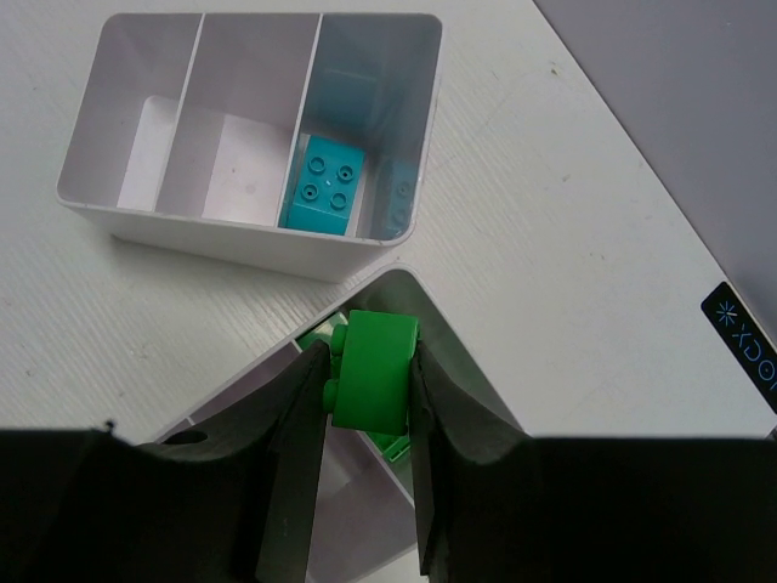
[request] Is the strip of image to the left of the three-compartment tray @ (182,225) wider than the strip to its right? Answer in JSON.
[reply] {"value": "no"}
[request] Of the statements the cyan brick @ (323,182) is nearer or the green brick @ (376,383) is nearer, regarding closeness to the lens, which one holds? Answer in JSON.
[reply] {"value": "the green brick is nearer"}
